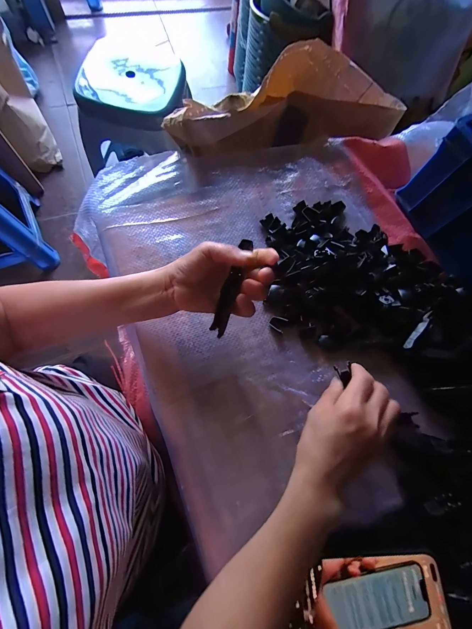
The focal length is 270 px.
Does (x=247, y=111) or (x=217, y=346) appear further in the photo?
(x=247, y=111)

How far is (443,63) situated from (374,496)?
1294 millimetres

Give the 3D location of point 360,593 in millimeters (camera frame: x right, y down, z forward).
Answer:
(125, 279, 274)

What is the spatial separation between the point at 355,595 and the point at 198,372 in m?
0.275

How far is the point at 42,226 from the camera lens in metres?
1.159

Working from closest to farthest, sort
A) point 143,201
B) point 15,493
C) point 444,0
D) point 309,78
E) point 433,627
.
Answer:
point 15,493 → point 433,627 → point 143,201 → point 309,78 → point 444,0

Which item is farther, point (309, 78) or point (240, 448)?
point (309, 78)

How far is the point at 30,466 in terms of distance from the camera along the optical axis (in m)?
0.174

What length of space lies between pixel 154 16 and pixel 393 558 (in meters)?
2.625

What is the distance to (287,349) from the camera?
0.362m

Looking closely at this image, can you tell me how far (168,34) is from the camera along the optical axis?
1723 mm

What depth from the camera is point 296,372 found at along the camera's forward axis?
0.355 metres

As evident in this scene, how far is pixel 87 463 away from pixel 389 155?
22.49 inches

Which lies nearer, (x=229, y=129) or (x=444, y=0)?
(x=229, y=129)

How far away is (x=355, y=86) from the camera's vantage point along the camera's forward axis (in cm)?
45.2

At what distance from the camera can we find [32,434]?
0.181 m

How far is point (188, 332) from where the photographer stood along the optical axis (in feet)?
1.156

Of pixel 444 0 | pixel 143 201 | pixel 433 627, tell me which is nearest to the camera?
pixel 433 627

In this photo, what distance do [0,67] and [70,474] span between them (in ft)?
4.961

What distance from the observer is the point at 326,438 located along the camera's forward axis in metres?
0.252

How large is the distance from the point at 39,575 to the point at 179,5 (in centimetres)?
259.3

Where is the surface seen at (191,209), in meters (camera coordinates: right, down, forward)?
(-0.066, -0.154, 0.400)

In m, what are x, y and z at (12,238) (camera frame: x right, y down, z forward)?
(-0.744, -0.255, 0.912)
